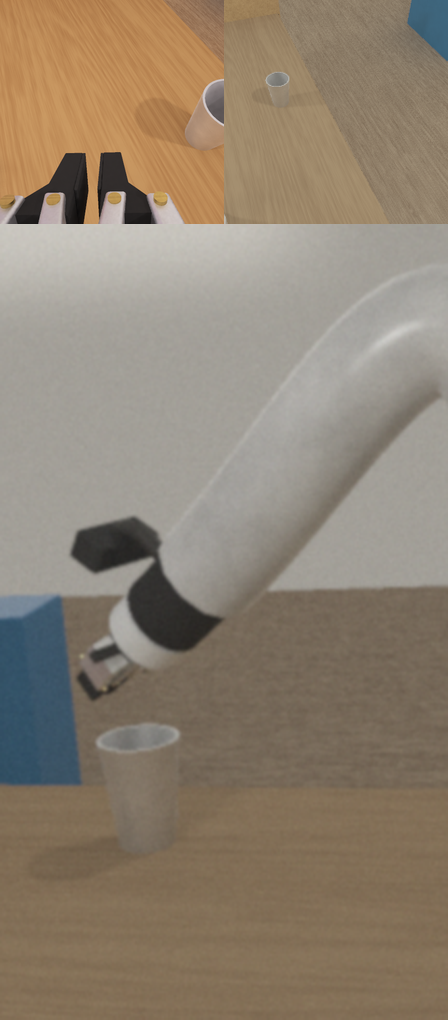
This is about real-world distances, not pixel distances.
Distance from pixel column 212, row 24 to pixel column 86, row 57? Round it.
Answer: approx. 152cm
At what distance from the camera does pixel column 86, row 57 appear? Round it.
Answer: approx. 43cm
Pixel column 174, row 91 or pixel column 212, row 24: which one is nearer the camera?
Answer: pixel column 174, row 91
Are the camera and pixel column 128, row 125 more than 79cm apart?
Answer: no
